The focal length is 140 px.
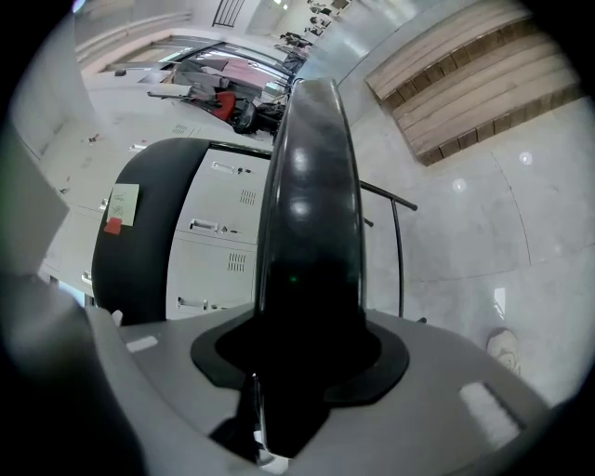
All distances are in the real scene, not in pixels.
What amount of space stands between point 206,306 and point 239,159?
2.160ft

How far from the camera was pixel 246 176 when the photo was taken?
0.616 meters

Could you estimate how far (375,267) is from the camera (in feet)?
2.120

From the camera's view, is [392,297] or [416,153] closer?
[416,153]

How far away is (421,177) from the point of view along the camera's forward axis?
47.9 centimetres

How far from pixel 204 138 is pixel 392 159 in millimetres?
978

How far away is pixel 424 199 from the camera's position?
46.8 centimetres

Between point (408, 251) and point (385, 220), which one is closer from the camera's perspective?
point (408, 251)

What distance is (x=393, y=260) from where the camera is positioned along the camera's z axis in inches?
22.18

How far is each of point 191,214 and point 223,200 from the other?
0.142 meters

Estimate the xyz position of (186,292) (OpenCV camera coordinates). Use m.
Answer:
(-0.400, 0.207, 0.390)

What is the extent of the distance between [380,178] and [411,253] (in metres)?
0.435

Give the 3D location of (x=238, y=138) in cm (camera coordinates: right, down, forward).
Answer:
(-33.6, -51.6, 63.6)

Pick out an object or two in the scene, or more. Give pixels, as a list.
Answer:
- backrest [150,232]

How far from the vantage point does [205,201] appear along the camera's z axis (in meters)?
0.497

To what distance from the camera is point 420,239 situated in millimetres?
468

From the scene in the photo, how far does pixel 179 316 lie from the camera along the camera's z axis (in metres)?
0.355

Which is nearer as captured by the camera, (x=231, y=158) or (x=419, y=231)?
(x=419, y=231)
